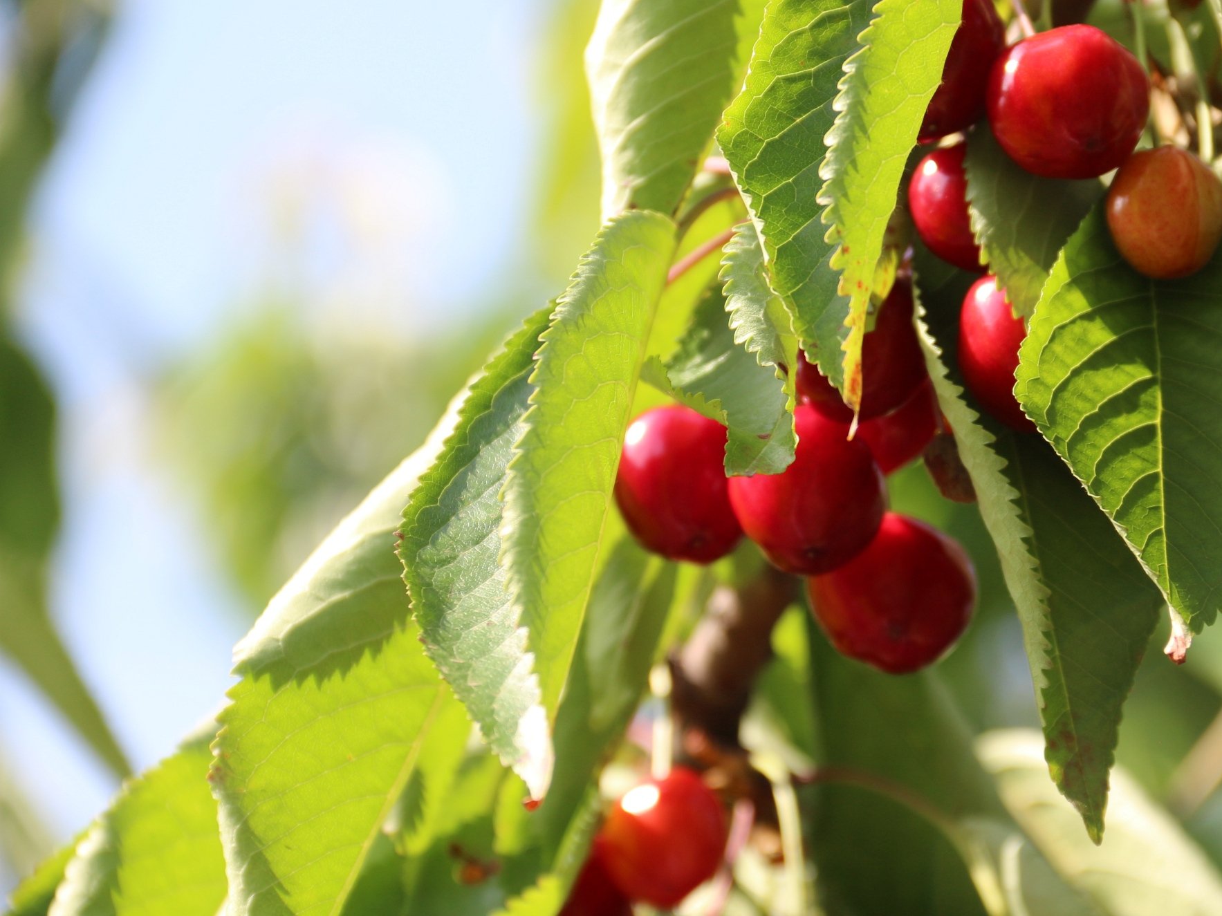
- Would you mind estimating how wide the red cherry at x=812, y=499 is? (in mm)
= 21
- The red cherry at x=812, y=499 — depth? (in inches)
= 11.2
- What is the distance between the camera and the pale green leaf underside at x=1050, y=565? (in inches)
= 10.2
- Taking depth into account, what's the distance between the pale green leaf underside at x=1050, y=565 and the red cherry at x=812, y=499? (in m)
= 0.040
